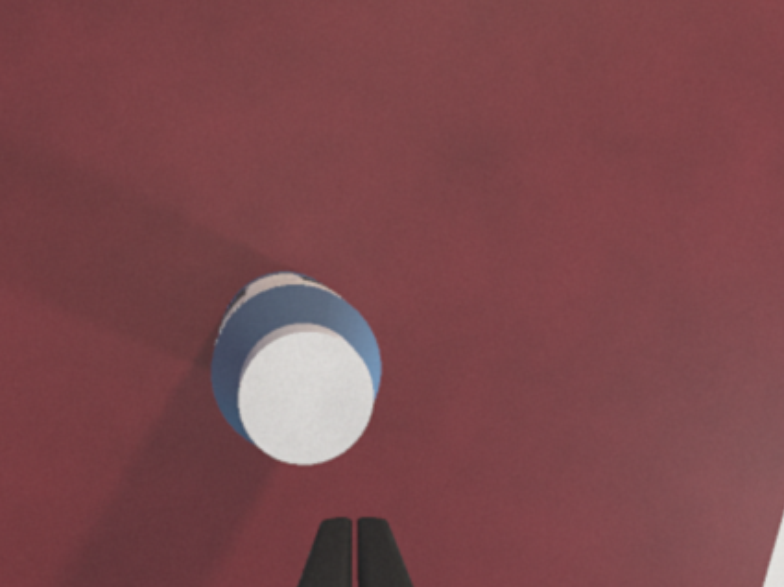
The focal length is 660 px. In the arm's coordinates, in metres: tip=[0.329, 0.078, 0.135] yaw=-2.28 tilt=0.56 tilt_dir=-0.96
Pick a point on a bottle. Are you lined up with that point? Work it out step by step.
Bottle: at (296, 368)
Where the gripper would land: (324, 439)
Offset right in the image ≈ -0.008 m
Offset up in the image ≈ 0.021 m
Image right, in the arm's axes = (cos(yaw), sin(yaw)) = (cos(-2.28), sin(-2.28)) = (-0.651, -0.759)
Image up, in the arm's axes = (-sin(yaw), cos(yaw)) = (0.759, -0.651)
Move = offset right × image right + offset up × image up = -0.008 × (-0.651, -0.759) + 0.021 × (0.759, -0.651) = (0.021, -0.008) m
New position = tip + move = (0.329, 0.078) + (0.021, -0.008) = (0.350, 0.070) m
Distance to move = √(0.021² + (-0.008)²) = 0.022 m
Lined up (within 0.02 m)? 0.022 ≥ 0.02, so no
